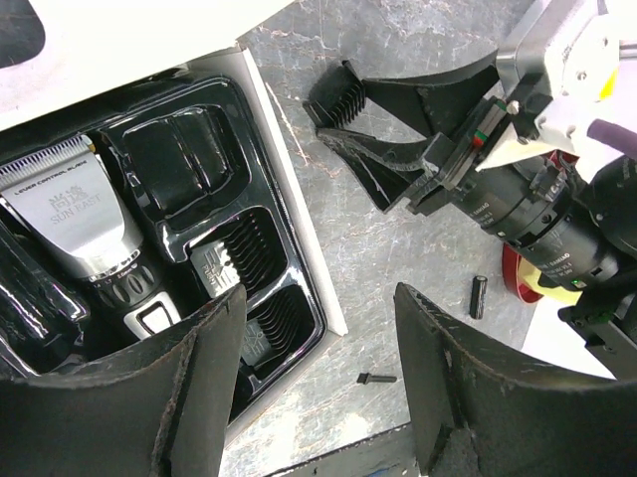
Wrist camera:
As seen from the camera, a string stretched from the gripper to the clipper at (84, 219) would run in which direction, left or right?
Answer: left
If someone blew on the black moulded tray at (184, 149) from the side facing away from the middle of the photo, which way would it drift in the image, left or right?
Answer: right
